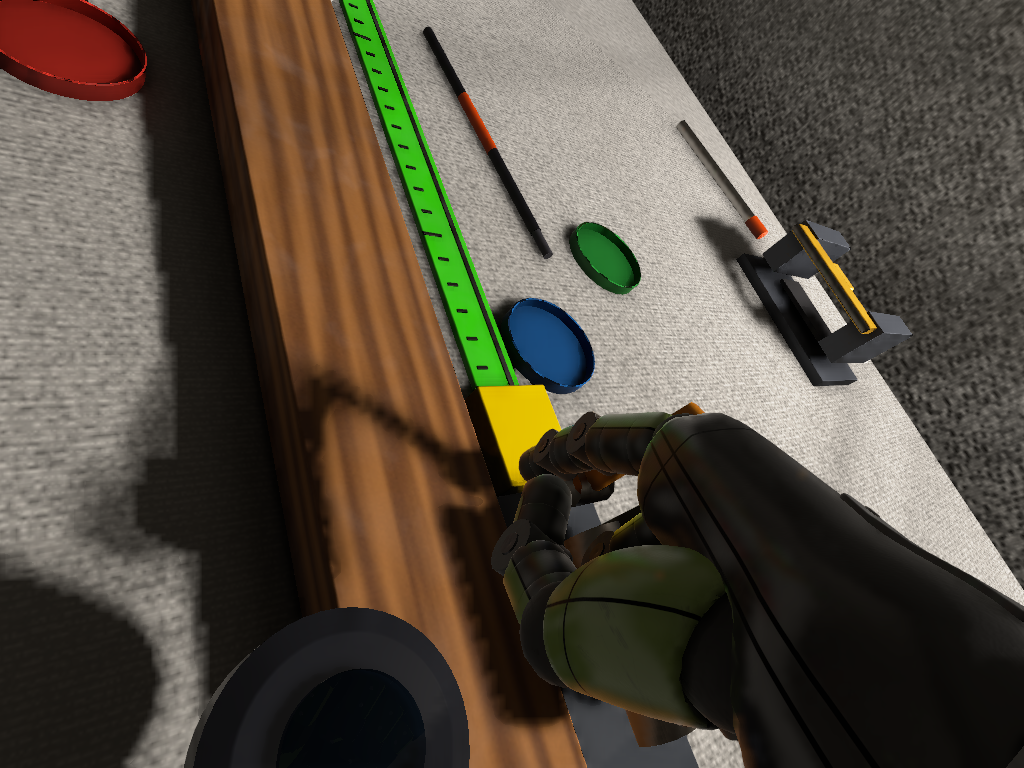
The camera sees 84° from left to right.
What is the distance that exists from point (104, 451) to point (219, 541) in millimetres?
82

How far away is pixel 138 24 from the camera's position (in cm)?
50.4

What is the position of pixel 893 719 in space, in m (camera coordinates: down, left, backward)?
(0.036, -0.041, -0.061)

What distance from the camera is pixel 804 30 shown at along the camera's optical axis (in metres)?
1.498

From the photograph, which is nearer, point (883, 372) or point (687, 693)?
point (687, 693)

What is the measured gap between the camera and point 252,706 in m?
0.192

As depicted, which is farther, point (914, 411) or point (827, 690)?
point (914, 411)

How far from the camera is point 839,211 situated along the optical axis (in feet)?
4.724

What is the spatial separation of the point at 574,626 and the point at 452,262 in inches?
19.24

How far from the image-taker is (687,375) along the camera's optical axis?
711 mm

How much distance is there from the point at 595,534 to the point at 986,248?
4.494 ft

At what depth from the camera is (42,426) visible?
311 millimetres

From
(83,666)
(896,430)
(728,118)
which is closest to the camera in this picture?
(83,666)

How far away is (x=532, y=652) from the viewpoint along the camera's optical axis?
123 millimetres

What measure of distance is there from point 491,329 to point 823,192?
1.322 m

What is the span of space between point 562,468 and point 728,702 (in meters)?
0.114

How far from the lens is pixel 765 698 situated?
0.072 metres

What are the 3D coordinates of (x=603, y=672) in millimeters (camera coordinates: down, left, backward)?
(51, -16, -100)

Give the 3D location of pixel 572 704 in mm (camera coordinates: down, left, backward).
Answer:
(210, -40, -372)

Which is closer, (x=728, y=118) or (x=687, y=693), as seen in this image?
(x=687, y=693)

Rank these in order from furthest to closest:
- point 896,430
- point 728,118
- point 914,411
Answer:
point 728,118
point 914,411
point 896,430

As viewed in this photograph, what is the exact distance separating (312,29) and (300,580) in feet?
1.653

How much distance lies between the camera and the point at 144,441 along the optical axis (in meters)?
0.335
